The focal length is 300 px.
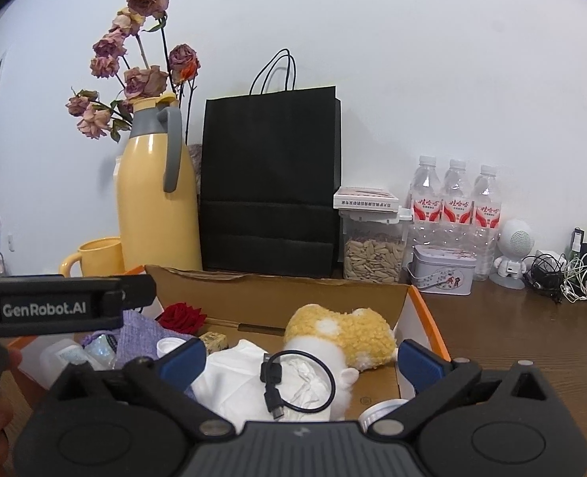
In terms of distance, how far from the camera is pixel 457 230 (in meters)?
0.484

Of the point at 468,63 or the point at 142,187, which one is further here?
the point at 468,63

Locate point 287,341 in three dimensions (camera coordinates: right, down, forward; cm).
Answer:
(-0.5, 8.7, 23.8)

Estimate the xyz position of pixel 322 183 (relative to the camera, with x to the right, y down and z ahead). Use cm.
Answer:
(4.5, -8.9, 47.0)

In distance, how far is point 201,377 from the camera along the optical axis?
6.91 inches

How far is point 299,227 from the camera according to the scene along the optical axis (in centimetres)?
49.7

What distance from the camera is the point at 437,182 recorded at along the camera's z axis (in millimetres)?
503

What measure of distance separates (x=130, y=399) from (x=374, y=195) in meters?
0.423

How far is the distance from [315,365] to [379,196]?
1.028ft

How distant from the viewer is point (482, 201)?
1.533ft

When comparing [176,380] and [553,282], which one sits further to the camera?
[553,282]

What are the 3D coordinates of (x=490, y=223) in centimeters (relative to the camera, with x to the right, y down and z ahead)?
(36.5, -3.7, 45.9)

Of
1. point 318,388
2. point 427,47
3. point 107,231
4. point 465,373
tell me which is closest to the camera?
point 465,373

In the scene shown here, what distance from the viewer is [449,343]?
0.978 feet

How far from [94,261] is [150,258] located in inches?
4.65

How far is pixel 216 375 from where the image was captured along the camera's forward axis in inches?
7.00

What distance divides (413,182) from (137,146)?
1.591ft

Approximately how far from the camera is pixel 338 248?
0.513 meters

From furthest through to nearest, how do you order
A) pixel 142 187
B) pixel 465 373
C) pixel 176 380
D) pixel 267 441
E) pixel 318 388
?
1. pixel 142 187
2. pixel 318 388
3. pixel 176 380
4. pixel 465 373
5. pixel 267 441

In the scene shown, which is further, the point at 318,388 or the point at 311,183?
the point at 311,183

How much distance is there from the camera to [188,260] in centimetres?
45.4

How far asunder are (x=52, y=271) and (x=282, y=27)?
46.57 inches

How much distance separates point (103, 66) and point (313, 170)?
50.1cm
